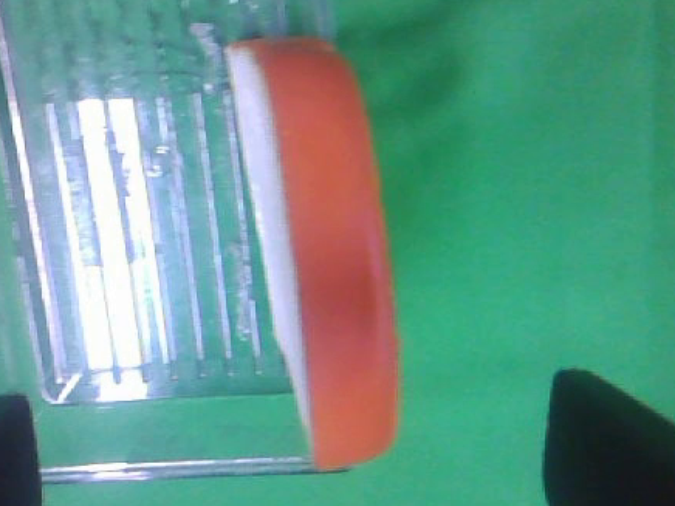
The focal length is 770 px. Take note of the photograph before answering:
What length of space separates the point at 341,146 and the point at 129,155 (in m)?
0.147

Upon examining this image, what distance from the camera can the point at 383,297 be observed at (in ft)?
0.529

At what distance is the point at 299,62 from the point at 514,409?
7.63 inches

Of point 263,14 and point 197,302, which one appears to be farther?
point 197,302

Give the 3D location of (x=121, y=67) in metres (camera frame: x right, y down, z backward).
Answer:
(-0.077, -0.067, -0.272)

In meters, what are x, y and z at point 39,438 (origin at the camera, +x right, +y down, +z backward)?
(-0.119, 0.074, -0.303)

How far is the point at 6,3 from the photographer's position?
0.266 metres

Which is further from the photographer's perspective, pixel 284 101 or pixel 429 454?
pixel 429 454

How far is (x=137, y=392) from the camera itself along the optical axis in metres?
0.300

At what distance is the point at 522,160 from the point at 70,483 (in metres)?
0.216

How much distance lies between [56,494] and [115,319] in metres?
0.079

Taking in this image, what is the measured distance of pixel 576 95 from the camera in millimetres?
282

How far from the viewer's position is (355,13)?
272 millimetres

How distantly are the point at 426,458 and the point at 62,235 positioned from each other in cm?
16.5

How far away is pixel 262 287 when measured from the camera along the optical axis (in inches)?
11.46

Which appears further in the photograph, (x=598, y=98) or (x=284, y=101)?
(x=598, y=98)

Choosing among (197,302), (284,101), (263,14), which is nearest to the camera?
(284,101)

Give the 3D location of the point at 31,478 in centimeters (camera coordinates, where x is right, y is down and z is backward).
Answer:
(-4.6, 3.4, -11.4)

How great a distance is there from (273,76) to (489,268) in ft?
0.522

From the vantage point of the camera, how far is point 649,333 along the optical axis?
0.990ft

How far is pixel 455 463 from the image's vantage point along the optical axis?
311mm

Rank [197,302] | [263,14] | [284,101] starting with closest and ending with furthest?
[284,101]
[263,14]
[197,302]

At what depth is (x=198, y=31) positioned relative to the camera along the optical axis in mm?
270
